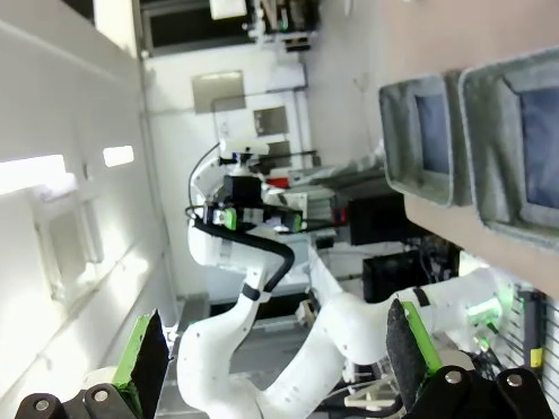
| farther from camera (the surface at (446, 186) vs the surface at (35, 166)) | the surface at (35, 166) |
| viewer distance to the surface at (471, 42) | 0.6 m |
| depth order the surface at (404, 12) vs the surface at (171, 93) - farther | the surface at (171, 93) |
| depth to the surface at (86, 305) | 2.9 m |
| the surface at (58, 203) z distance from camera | 2.8 m |
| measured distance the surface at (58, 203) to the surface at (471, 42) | 3.0 m |
